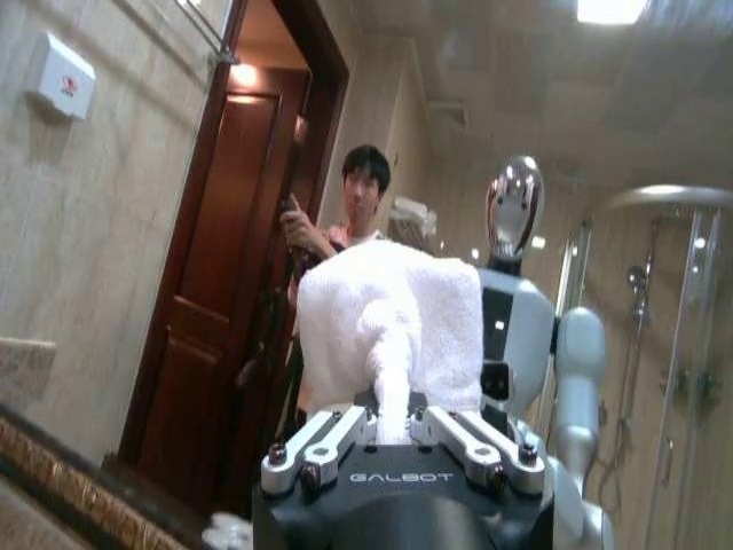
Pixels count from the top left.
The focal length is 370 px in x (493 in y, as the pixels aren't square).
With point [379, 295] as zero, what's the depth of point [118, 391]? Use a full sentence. The camera's distance to point [118, 391] is greater than its distance to point [379, 295] by 83.8 centimeters.
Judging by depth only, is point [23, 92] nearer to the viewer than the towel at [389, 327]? no
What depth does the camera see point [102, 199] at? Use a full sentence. From the lens, point [102, 199] is about 91.5 centimeters away.
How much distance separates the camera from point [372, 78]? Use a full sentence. The estimated depth of point [372, 78] from the camera is 194.2 centimeters.
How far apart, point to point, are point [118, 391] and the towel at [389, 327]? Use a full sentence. The distance separating point [118, 391] and the towel at [389, 327] is roughly 113.9 centimeters.
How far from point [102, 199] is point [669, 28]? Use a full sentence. The actual distance between point [669, 28] and point [102, 199] is close to 204.2 centimeters.
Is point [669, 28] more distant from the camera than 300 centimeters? no
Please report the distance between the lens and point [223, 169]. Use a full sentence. In camera coordinates, point [223, 169] has a depth of 196.5 centimeters.
